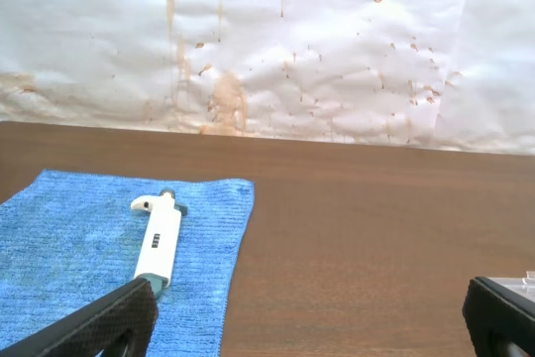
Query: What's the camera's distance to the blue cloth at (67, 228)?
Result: 0.352 m
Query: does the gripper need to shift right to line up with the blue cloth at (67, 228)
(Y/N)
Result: N
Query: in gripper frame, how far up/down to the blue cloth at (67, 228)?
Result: 0.131 m down
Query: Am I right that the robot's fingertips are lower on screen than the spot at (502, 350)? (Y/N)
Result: N
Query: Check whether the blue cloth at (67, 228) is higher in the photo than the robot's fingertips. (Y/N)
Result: Y
